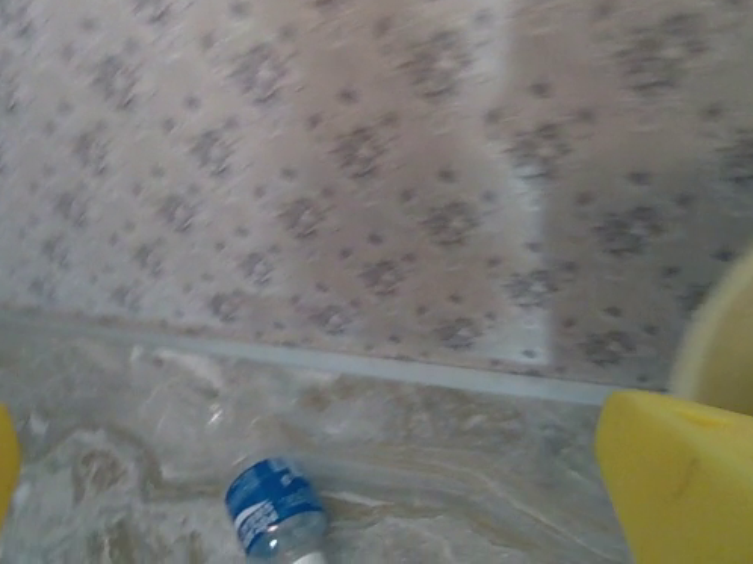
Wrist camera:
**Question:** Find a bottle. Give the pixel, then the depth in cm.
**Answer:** <272, 507>, 40.6cm

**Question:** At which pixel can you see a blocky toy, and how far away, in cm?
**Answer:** blocky toy not found

